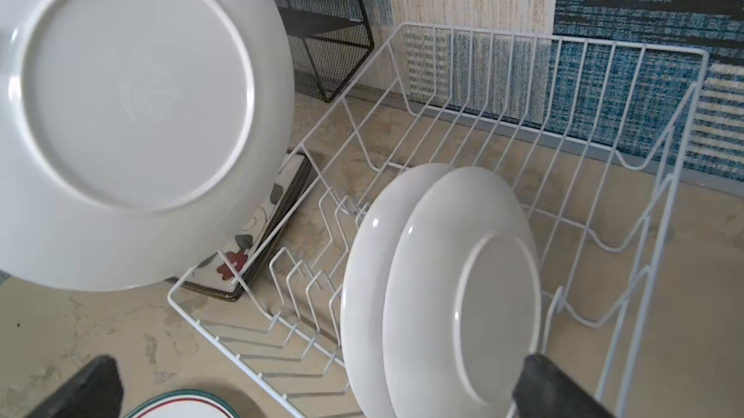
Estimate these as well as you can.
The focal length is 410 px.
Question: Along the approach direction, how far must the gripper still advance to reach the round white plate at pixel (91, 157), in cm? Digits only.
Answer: 10.8

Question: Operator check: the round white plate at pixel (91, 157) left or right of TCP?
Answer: left

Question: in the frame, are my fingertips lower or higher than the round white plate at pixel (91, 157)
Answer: lower

